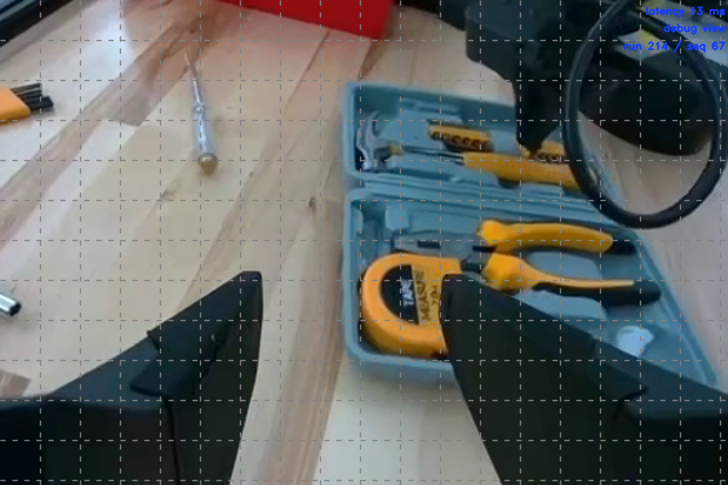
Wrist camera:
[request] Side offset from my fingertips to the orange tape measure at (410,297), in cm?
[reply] right: 4.1 centimetres
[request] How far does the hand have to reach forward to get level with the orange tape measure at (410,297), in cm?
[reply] 14.6 centimetres
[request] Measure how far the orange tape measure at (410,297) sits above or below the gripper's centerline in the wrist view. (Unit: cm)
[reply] down: 8.5 centimetres
